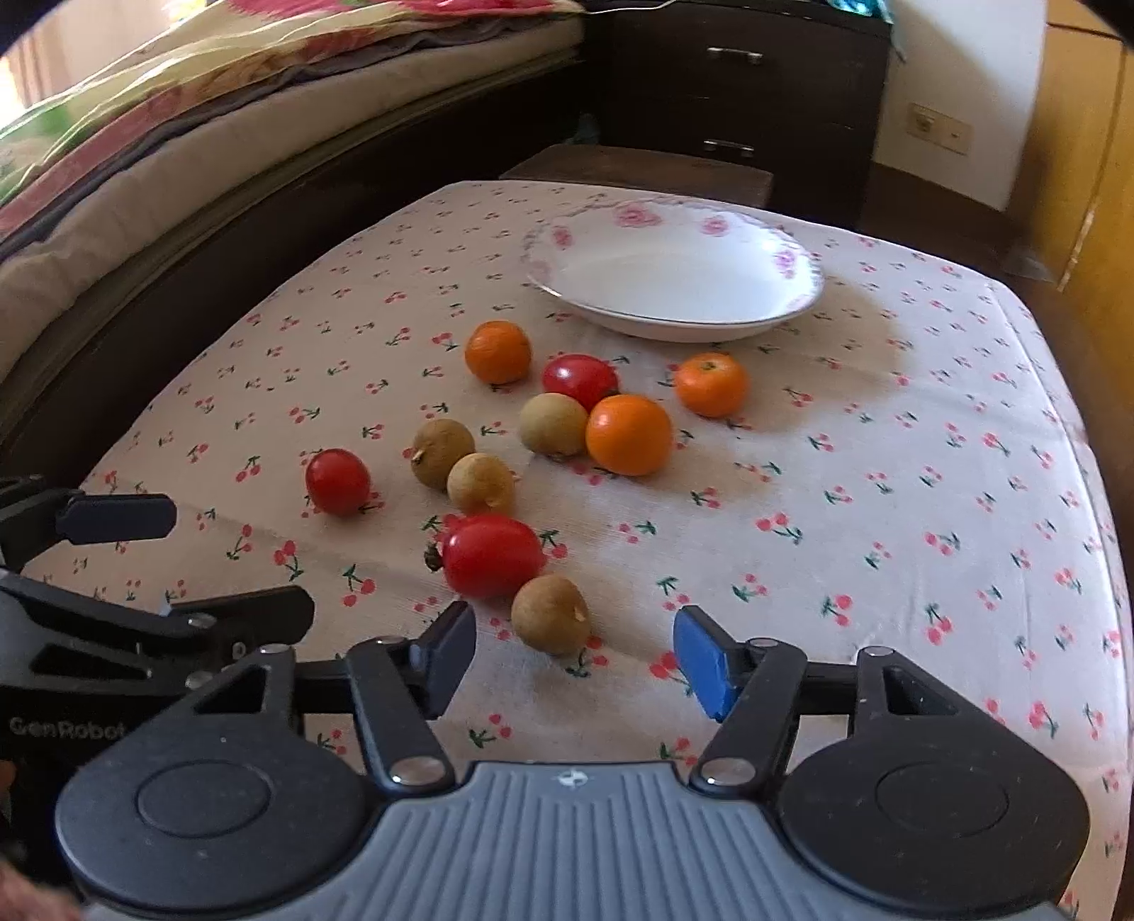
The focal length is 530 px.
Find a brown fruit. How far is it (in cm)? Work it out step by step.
Location: (549, 608)
Endpoints: (545, 575), (554, 654)
Apparent size = √((554 - 545)² + (654 - 575)²) = 80 px
True size ≈ 2.7 cm
Depth = focal length · true size / apparent size = 530 · 2.7 / 80 = 17.9 cm
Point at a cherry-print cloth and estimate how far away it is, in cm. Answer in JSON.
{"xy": [904, 487], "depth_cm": 21.3}
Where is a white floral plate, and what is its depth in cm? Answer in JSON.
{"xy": [663, 266], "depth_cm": 33.2}
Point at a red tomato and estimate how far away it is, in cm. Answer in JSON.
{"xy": [337, 477], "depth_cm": 20.4}
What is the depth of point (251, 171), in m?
0.323
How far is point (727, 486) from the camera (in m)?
0.221
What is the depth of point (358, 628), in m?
0.185
